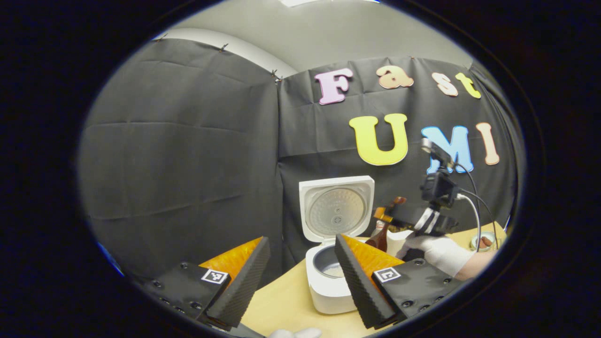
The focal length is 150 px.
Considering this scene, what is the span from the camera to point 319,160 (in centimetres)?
97.6

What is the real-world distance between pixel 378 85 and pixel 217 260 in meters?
1.16

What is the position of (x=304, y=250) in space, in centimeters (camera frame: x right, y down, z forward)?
(2.7, 69.6, 100.0)

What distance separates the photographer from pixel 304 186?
1.510ft

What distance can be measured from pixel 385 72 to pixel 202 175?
1.36 meters

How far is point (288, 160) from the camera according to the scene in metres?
1.07

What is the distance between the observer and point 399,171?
2.403ft

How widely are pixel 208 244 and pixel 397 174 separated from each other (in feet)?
3.68

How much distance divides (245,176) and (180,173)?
39.3 cm

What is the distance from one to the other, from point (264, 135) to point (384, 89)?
91.3cm

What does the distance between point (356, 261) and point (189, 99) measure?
3.003ft

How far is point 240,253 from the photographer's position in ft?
0.34

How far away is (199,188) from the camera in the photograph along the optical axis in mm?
597

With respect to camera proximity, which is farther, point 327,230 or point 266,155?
point 266,155

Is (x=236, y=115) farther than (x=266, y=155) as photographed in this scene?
No

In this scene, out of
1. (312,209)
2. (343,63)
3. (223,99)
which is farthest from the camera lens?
(343,63)

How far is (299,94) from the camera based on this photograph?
1066 mm

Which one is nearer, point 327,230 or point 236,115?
point 327,230

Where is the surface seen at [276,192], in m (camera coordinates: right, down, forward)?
(-0.175, 0.178, 1.040)

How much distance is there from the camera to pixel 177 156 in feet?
1.67

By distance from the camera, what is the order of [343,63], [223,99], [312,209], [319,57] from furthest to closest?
1. [319,57]
2. [343,63]
3. [223,99]
4. [312,209]

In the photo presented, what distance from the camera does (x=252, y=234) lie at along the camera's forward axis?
2.674 feet

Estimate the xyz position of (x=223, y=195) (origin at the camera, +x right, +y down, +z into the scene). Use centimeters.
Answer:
(-41.0, 15.2, 70.4)
